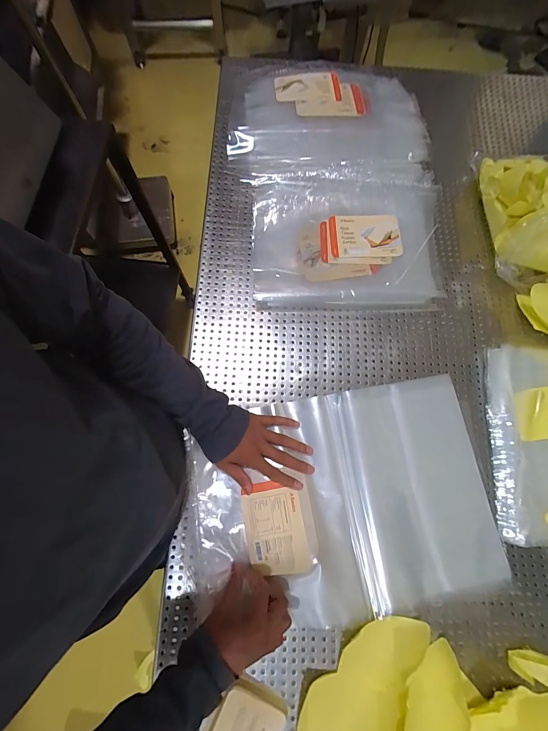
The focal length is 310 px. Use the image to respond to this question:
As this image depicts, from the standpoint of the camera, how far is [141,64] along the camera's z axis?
1.538 metres

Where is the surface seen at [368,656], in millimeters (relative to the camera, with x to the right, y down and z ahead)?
(133, 408, 432)

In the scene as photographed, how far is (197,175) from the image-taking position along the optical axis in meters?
1.625

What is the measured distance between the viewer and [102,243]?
144.8 centimetres

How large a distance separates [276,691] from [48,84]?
65.33 inches

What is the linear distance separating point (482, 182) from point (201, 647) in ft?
2.853

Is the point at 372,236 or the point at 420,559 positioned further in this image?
the point at 372,236

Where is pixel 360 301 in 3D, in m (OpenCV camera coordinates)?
(0.152, -0.112, 0.544)

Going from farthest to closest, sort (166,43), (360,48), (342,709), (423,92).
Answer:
(166,43)
(360,48)
(423,92)
(342,709)

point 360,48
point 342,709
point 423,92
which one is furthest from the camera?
point 360,48

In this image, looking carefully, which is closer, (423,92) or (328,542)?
(328,542)

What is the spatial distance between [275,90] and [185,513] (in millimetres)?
792

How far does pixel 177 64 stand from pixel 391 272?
1.798 m

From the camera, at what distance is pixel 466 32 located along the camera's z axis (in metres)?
1.634

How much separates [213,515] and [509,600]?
1.496ft

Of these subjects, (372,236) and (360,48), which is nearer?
(372,236)

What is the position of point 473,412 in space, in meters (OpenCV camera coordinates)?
(0.339, 0.080, 0.524)

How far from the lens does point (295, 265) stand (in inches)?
21.57

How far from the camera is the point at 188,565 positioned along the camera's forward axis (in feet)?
1.467

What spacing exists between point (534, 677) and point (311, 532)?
347mm

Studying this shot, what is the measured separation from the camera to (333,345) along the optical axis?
0.542 metres

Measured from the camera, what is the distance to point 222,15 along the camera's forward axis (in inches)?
56.60

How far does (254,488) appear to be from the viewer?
461 mm
